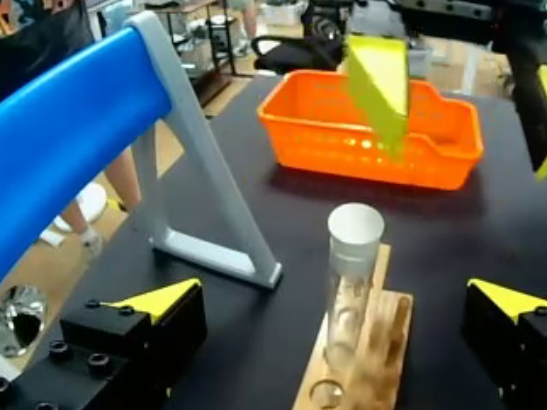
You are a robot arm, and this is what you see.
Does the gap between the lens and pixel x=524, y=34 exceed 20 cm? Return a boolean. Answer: false
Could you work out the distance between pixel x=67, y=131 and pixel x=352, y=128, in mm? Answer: 324 mm
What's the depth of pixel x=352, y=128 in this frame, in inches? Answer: 16.4 in
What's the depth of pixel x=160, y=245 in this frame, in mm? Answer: 423 mm
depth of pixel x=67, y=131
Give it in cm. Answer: 18.2 cm
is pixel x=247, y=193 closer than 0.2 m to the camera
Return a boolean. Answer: false
